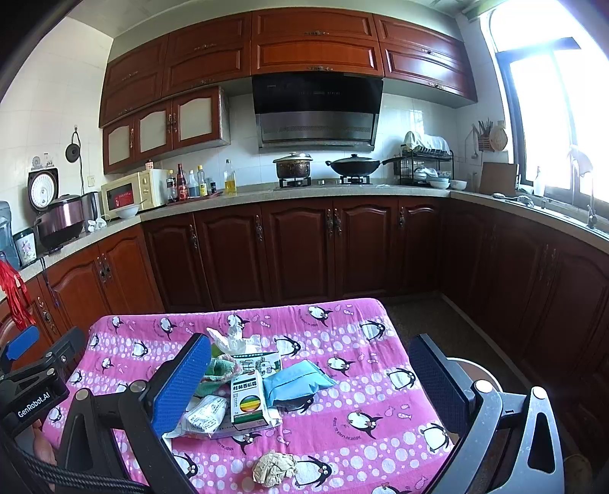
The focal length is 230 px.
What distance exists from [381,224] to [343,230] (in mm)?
237

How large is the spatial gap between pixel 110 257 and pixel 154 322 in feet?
2.50

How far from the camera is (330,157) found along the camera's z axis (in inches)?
65.87

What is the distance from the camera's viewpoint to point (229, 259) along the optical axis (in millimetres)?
1353

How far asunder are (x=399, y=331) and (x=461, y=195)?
36.34 inches

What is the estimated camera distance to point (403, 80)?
116.0 cm

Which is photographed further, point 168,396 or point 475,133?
point 475,133

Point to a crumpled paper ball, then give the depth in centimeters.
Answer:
(275, 467), 21.6 centimeters

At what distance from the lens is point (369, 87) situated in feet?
4.01

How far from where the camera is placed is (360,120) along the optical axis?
1454 mm

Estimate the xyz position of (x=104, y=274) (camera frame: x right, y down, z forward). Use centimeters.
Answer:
(-101.3, 2.3, 85.6)

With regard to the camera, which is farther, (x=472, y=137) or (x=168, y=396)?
(x=472, y=137)

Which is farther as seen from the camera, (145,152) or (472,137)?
(472,137)

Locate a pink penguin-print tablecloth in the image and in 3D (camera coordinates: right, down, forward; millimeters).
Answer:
(343, 331), at (81, 136, 509)

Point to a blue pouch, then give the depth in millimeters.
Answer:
[297, 384], 347 millimeters

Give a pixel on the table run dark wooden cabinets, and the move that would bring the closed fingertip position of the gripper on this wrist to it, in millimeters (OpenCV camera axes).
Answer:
(297, 255), offset (-55, -125, 1247)

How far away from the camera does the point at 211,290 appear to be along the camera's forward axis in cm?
141.9

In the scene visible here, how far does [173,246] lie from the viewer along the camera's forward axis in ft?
4.22

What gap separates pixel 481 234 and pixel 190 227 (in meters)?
1.68

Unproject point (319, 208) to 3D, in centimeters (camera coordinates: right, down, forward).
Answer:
(7.4, -34.8, 128.1)

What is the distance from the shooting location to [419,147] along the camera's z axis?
1.46 m
